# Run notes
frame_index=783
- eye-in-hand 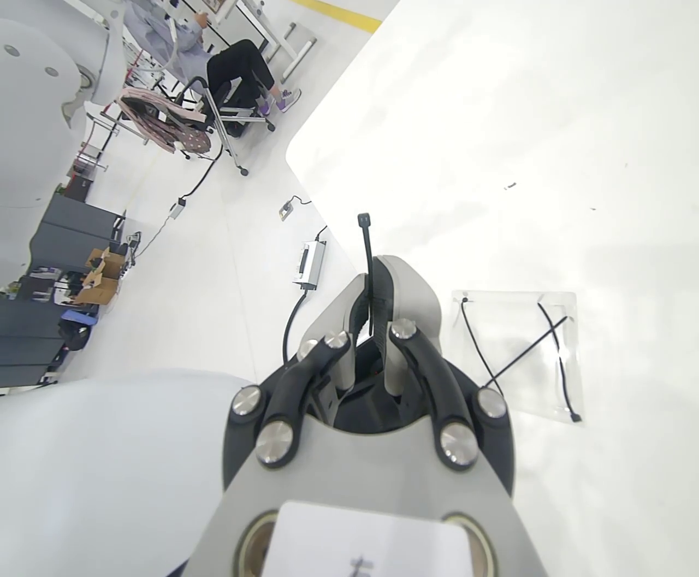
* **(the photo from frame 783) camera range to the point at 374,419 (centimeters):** 62
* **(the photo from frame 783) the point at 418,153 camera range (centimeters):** 36
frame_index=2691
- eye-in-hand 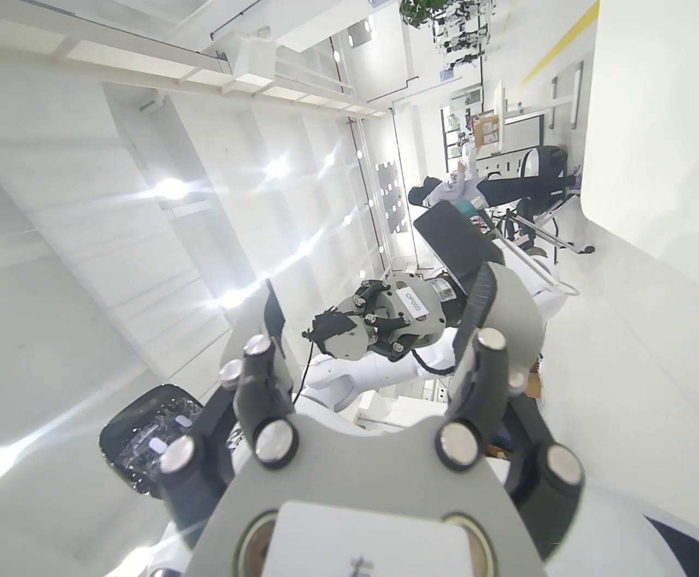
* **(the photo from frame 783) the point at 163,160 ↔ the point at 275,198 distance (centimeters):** 337
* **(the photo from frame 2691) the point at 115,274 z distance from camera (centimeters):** 351
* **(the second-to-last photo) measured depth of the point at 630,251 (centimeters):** 20
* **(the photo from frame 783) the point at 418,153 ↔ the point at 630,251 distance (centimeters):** 26
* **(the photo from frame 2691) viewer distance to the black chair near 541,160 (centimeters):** 233
